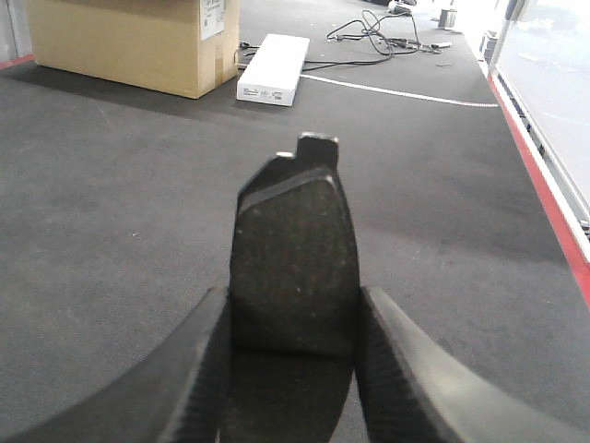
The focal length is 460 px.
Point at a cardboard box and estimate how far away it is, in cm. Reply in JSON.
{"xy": [130, 47], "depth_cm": 105.8}
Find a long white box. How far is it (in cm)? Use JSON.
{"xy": [273, 70], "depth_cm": 118.6}
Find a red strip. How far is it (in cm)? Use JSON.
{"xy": [543, 190], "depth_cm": 85.7}
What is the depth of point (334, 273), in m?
0.121
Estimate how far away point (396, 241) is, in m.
0.665
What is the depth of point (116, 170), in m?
0.760
